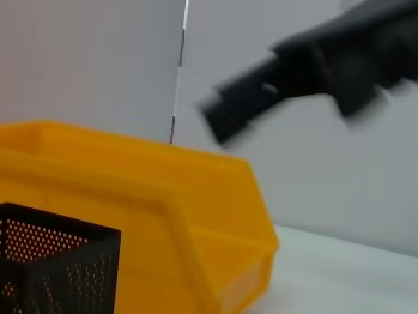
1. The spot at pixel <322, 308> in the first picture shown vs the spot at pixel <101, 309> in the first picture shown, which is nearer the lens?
the spot at pixel <101, 309> in the first picture shown
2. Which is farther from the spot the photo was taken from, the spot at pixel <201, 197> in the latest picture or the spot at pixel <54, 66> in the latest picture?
the spot at pixel <54, 66> in the latest picture
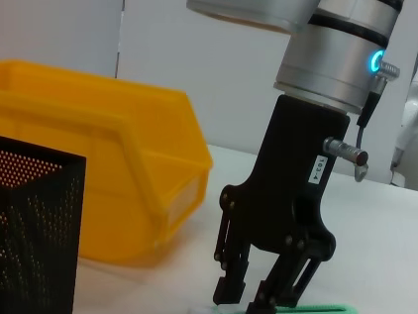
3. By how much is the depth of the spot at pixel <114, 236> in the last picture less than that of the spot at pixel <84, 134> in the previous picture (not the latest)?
15.0 cm
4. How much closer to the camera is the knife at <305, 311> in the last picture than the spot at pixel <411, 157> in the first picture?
38.3 cm
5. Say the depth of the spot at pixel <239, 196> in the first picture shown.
about 55.7 cm
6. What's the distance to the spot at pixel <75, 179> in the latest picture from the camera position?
about 34.1 cm
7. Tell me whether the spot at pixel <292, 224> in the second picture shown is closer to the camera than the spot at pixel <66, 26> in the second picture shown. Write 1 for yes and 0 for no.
1
